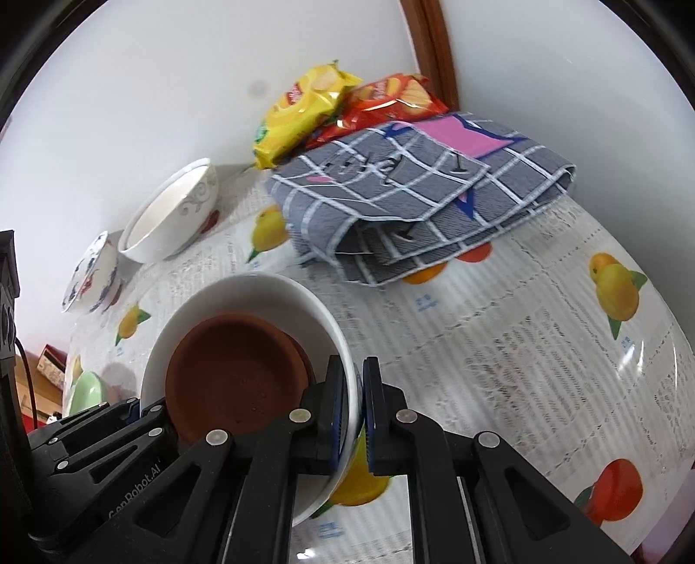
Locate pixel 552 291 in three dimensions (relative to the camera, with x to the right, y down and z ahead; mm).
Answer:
(149, -3, 160)

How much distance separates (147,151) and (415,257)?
48.1cm

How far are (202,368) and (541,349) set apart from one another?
0.201m

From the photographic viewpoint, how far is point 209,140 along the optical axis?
1.181 feet

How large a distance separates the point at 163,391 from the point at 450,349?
6.94 inches

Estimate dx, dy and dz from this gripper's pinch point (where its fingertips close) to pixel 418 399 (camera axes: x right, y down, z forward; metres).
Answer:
(0.039, 0.027, 0.025)

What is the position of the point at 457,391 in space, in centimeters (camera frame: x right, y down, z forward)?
(6.4, 5.9, 14.9)

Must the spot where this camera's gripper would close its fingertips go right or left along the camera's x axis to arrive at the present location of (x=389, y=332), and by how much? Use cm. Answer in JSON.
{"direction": "right", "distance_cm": 2.4}

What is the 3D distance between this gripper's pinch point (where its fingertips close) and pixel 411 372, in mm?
52

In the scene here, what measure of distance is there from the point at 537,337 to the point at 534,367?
0.021 meters

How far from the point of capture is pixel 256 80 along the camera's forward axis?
0.316 meters

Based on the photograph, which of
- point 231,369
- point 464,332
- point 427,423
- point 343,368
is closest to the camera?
point 427,423

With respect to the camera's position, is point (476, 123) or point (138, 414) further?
point (476, 123)

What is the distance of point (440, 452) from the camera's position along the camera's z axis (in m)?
0.060

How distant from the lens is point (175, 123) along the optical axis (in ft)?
1.010

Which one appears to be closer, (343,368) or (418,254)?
(343,368)

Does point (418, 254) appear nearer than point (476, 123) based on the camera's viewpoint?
Yes

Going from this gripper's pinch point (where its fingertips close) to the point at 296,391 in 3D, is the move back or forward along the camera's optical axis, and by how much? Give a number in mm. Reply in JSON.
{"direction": "back", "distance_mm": 22}

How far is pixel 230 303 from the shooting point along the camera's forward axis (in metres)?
0.132

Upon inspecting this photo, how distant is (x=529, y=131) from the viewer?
29.8cm

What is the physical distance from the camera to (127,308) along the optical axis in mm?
305

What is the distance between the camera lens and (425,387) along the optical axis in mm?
157

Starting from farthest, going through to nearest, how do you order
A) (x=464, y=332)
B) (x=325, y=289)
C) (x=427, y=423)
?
1. (x=325, y=289)
2. (x=464, y=332)
3. (x=427, y=423)

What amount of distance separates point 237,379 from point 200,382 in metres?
0.020

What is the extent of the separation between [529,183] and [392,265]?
0.139m

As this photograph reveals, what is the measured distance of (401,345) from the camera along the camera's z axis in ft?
0.576

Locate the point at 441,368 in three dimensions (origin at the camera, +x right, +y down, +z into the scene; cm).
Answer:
(5.6, 4.6, 16.0)
